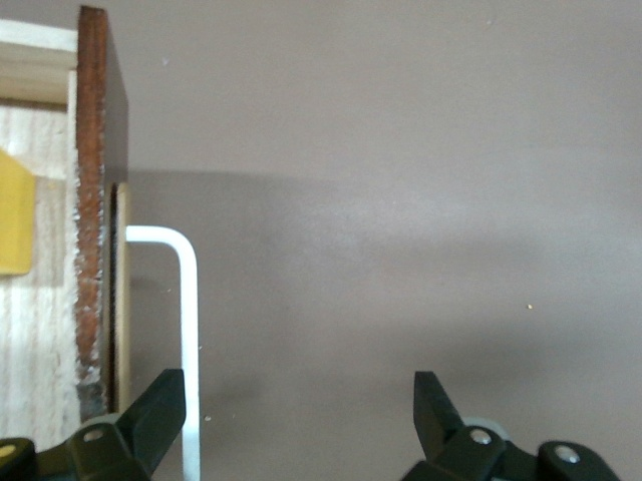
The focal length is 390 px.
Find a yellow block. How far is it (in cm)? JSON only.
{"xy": [16, 179], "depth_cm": 18.7}
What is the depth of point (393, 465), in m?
0.337
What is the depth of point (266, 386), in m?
0.319
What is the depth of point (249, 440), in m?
0.311
